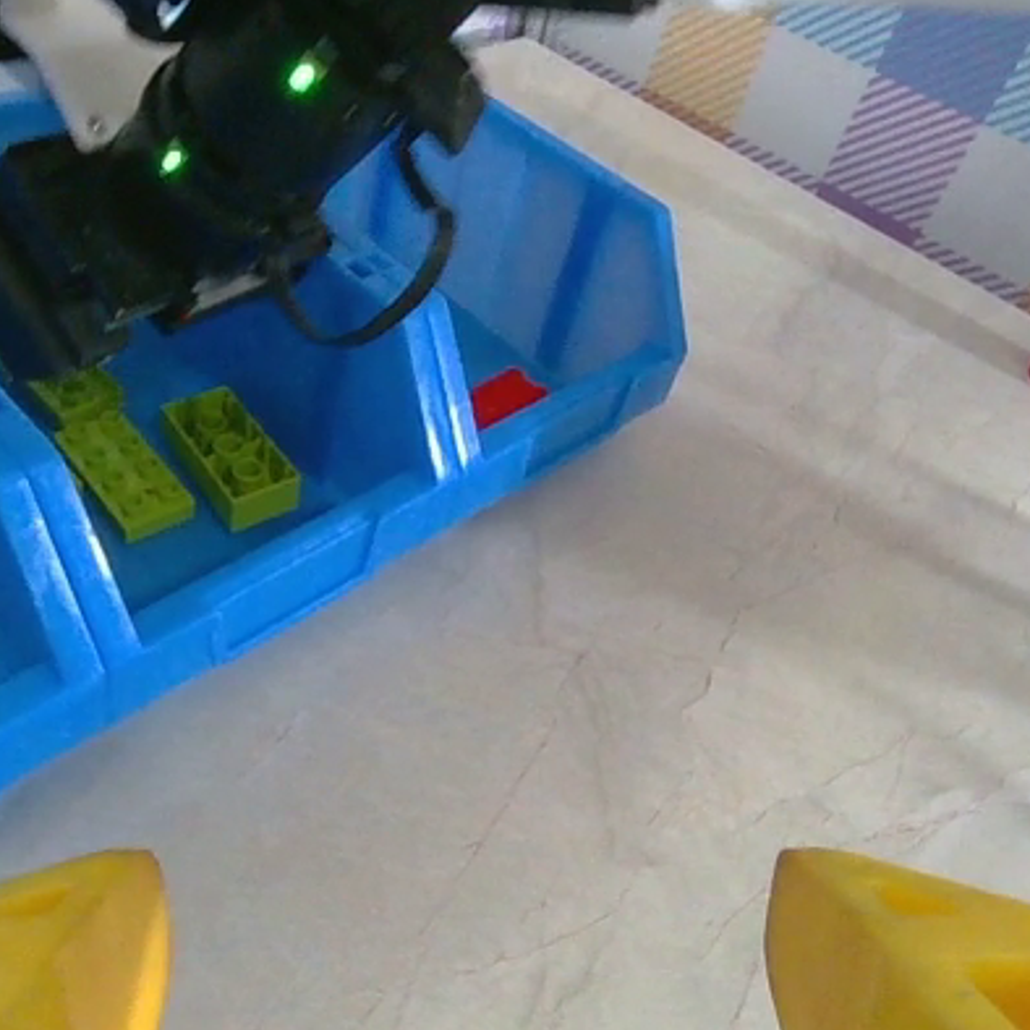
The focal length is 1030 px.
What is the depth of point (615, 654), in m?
0.42
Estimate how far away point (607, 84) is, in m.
0.83
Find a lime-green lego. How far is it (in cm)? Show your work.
Position in the image: (249, 479)
Opposite edges: (196, 481), (265, 433)
Size in pixels = sqrt((265 - 196)^2 + (481 - 433)^2) = 84 px
Real size ≈ 3.7 cm
Distance = focal length * real size / size in pixels = 1030 * 3.7 / 84 = 45.4 cm
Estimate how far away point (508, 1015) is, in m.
0.32
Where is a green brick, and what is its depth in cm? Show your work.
Position in the image: (74, 398)
Opposite edges: (41, 405), (121, 388)
Size in pixels = sqrt((121 - 41)^2 + (405 - 388)^2) = 82 px
Real size ≈ 3.4 cm
Distance = focal length * real size / size in pixels = 1030 * 3.4 / 82 = 42.7 cm
